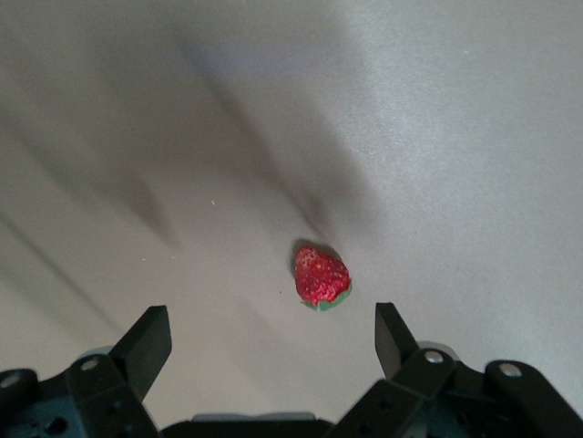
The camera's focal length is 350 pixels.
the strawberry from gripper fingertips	5 cm.
